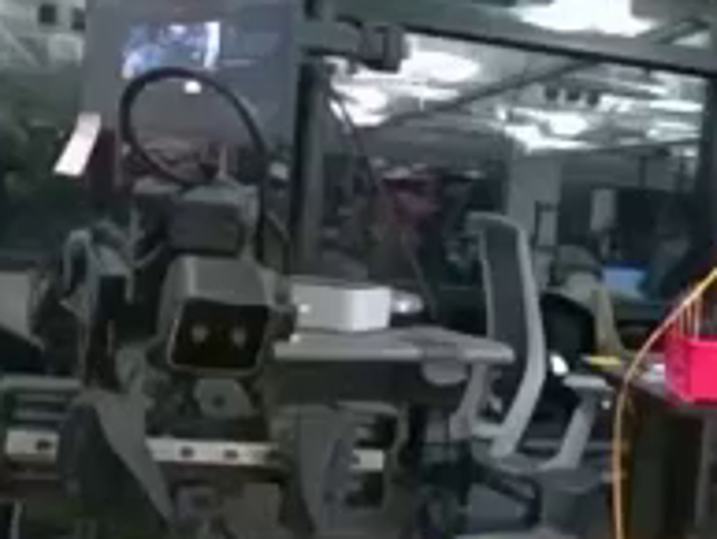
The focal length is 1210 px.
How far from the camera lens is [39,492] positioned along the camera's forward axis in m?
0.575

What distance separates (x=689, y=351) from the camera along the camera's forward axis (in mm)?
2516

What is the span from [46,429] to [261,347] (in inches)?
3.96

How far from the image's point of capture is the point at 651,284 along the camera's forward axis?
372.5 centimetres

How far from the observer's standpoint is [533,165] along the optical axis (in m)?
3.690

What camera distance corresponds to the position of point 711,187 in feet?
12.046

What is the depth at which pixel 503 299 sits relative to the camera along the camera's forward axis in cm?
328.4

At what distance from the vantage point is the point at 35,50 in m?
3.584

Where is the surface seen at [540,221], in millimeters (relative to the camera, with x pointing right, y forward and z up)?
(555, 3680, 149)

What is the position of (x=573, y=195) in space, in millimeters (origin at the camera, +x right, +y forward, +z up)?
(659, 3690, 230)

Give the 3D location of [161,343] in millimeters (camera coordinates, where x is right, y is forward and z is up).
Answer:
(-89, 616, -37)

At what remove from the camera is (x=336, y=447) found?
0.606 metres

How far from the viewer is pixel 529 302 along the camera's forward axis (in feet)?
10.477
